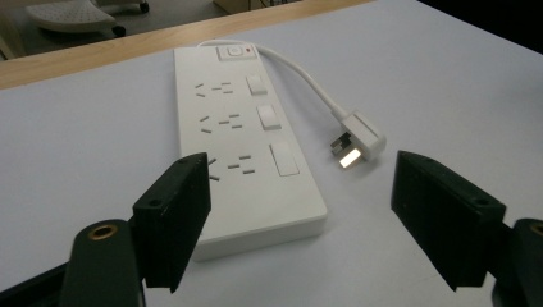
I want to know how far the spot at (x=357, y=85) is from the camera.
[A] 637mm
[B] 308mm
[B]
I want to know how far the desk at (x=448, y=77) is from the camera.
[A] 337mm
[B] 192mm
[A]
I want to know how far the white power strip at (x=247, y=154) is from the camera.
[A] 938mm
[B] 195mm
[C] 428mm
[B]
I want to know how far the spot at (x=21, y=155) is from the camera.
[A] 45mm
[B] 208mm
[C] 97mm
[B]
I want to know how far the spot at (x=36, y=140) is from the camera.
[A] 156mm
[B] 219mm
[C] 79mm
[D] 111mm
[B]
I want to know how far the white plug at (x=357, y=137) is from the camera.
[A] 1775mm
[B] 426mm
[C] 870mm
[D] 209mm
[D]
